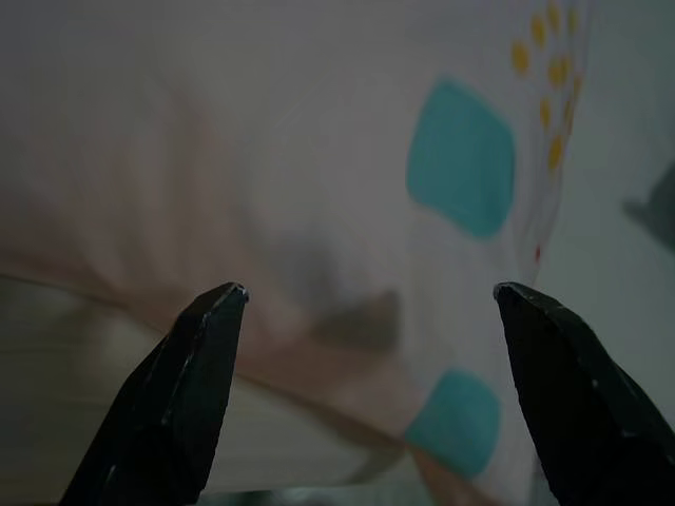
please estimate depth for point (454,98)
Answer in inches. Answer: 6.0 inches.
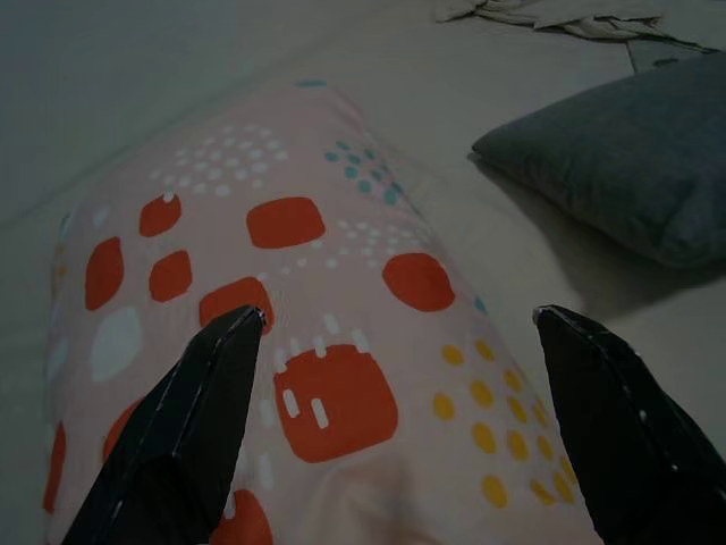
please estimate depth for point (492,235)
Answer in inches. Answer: 19.1 inches.
